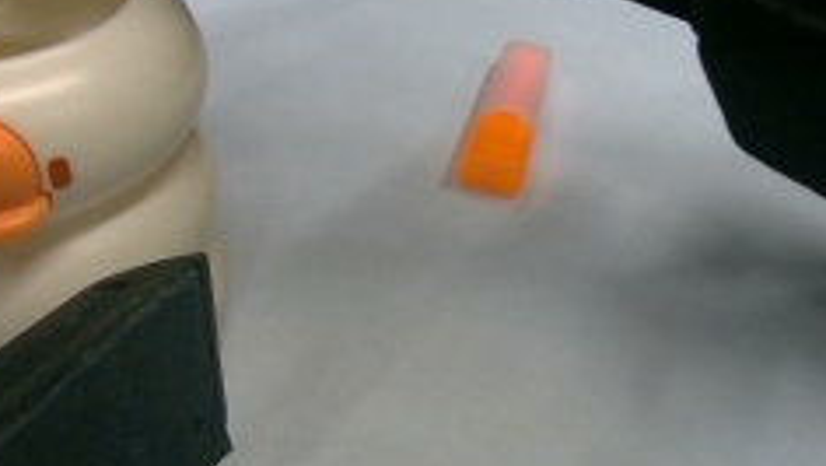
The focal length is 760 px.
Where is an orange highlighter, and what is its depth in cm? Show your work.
Location: (491, 162)
Opposite edges: (478, 112), (536, 124)
Span in the image = sqrt((536 - 478)**2 + (124 - 112)**2) = 59 px
Real span ~ 2.5 cm
Distance = focal length * real span / span in the image = 760 * 2.5 / 59 = 32.2 cm
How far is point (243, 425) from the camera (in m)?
0.201
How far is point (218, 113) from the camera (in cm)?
30.8
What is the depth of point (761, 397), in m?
0.244
